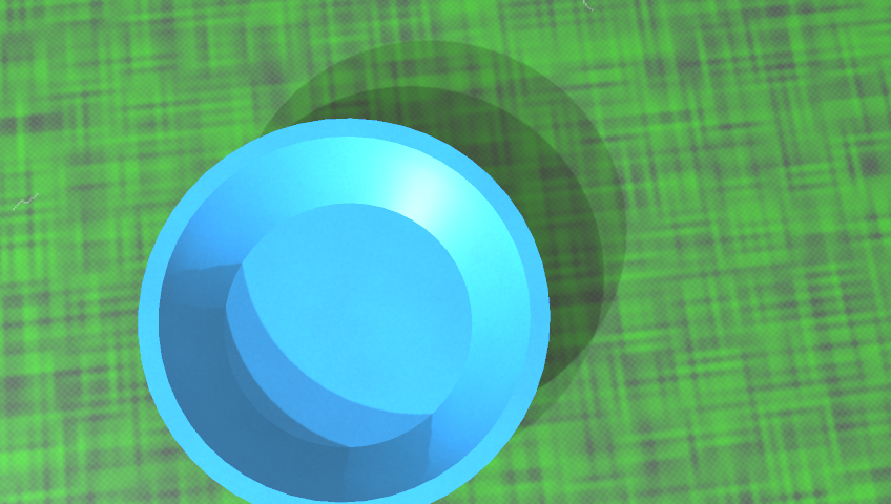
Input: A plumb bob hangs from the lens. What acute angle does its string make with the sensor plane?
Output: 77°
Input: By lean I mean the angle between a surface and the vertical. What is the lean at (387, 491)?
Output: 42°
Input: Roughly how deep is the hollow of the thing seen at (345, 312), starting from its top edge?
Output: 13 millimetres
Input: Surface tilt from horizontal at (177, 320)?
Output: 47°
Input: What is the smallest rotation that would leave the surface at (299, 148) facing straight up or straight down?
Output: 49°
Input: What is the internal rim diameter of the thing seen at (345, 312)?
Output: 85 millimetres
